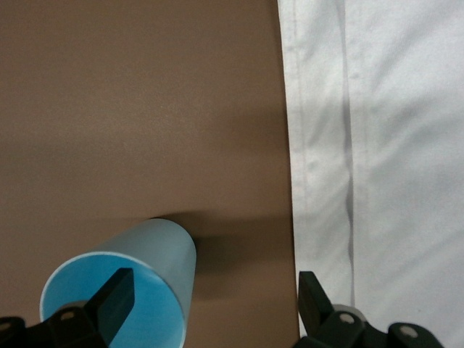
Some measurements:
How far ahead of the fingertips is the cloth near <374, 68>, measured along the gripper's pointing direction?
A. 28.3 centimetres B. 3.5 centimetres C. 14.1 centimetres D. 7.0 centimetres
B.
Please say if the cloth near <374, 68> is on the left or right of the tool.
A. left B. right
B.
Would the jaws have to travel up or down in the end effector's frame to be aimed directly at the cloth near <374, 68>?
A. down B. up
B.
